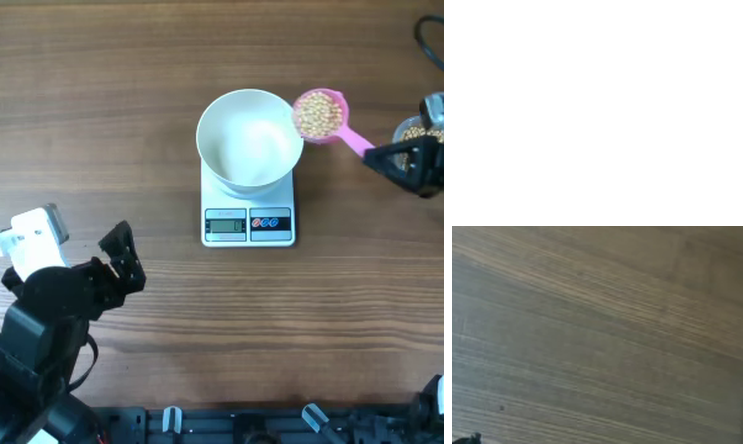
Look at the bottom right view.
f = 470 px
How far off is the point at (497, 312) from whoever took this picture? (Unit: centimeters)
38.2

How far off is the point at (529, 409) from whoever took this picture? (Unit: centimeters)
35.6

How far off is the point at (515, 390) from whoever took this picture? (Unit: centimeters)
35.9

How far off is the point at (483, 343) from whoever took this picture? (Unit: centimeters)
37.1

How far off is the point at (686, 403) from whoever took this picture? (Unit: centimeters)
37.1

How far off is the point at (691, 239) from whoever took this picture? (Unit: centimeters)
43.7

